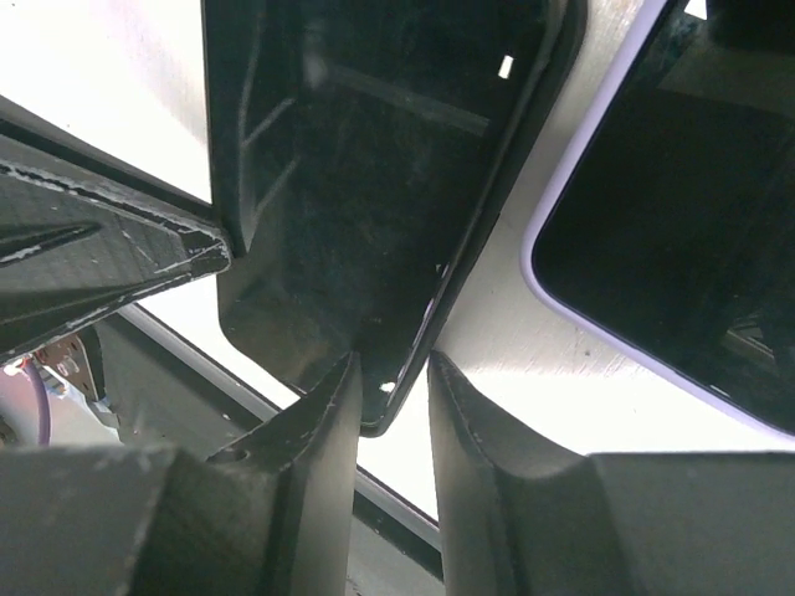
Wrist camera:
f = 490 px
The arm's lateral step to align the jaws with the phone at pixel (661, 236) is 5 centimeters to the right.
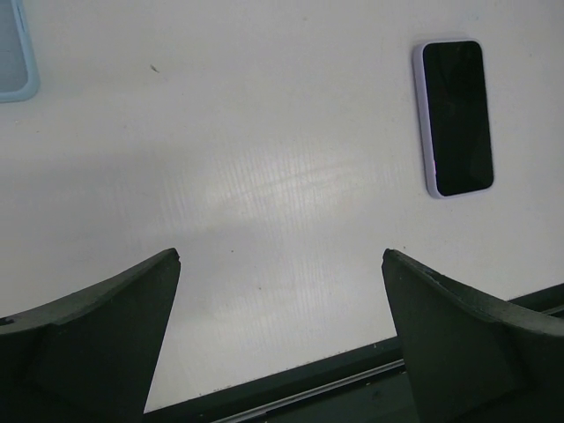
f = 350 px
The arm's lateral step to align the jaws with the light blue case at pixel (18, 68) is 18 centimeters to the left.
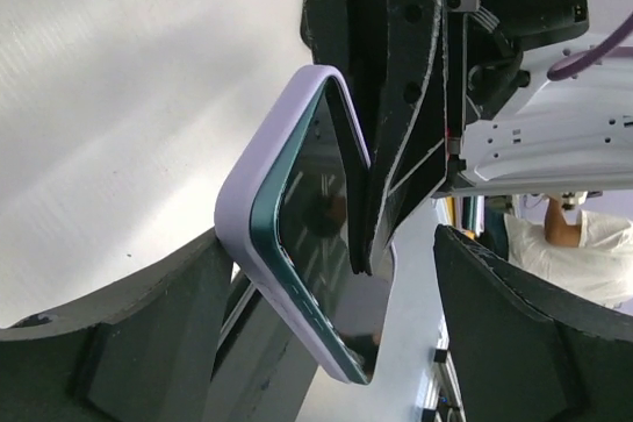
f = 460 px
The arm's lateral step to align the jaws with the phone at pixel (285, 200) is 1 centimeter to the left.
